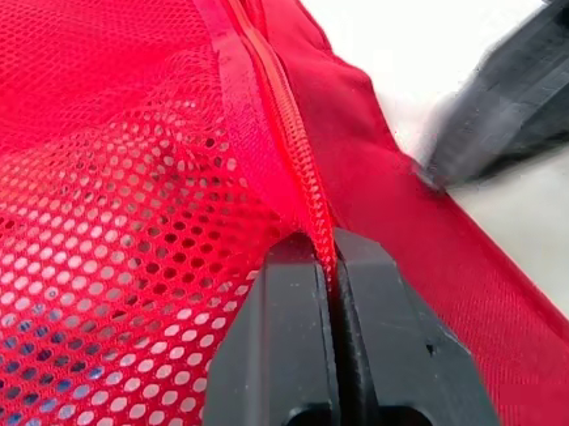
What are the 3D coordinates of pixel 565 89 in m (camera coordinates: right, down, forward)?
(0.065, -0.028, 0.117)

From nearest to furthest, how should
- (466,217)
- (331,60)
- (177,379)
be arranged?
(177,379), (466,217), (331,60)

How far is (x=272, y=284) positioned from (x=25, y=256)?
0.254 ft

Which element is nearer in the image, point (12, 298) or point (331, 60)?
point (12, 298)

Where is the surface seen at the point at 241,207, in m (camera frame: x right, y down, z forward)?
(-0.010, -0.001, 0.117)

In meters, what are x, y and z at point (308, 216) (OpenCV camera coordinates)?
(0.004, 0.001, 0.088)

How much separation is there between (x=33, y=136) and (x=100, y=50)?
44 millimetres

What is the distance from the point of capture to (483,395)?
60mm

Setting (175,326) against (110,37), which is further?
(110,37)

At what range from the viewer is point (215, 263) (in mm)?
112

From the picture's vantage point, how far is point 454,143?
5.10 inches

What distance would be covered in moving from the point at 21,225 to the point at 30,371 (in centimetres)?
4.2

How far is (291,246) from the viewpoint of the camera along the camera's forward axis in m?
0.08

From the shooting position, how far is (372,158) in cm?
15.9

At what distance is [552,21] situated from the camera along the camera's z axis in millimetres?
130

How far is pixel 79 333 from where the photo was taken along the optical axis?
10.5cm

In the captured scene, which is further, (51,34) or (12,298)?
(51,34)

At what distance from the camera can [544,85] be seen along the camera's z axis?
11.9cm

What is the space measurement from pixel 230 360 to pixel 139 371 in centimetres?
4.3

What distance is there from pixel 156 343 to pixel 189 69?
0.326 ft

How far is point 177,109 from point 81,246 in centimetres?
5.0

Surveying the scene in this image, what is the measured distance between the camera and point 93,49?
0.598ft

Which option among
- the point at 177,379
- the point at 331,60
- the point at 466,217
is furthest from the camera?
the point at 331,60
